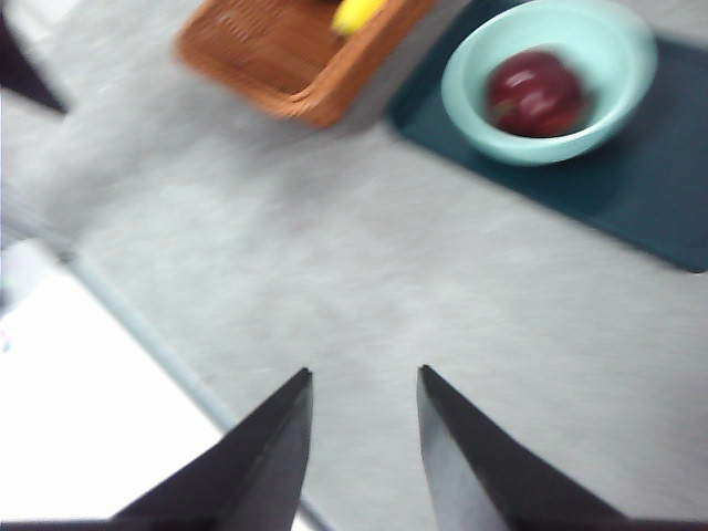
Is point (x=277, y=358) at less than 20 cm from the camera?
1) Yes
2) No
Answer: 2
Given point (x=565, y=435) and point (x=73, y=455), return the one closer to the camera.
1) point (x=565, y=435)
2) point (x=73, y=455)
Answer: 1
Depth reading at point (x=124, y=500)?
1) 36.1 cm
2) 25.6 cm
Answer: 1
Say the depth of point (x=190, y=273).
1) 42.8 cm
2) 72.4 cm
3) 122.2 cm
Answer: 1
